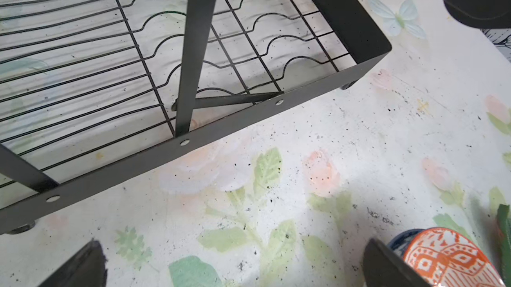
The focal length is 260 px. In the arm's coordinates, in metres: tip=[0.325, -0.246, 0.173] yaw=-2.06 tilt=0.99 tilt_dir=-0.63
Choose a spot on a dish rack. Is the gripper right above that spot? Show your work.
Dish rack: pixel (65, 73)
Where the gripper would land: (195, 262)
Gap right in the picture ~ -0.143 m
Gap up in the picture ~ 0.161 m
Picture right, in the arm's axes = (cos(yaw), sin(yaw)) = (cos(-2.06), sin(-2.06)) = (-0.470, -0.883)
Picture up, in the arm's axes = (-sin(yaw), cos(yaw)) = (0.883, -0.470)
Move = gap right * picture right + gap up * picture up = -0.143 * (-0.470, -0.883) + 0.161 * (0.883, -0.470) = (0.209, 0.051) m
New position = tip + move = (0.325, -0.246) + (0.209, 0.051) = (0.534, -0.195) m
Distance to move = sqrt(0.209**2 + 0.051**2) = 0.215 m
Lined up (within 0.02 m)? 0.215 >= 0.02, so no
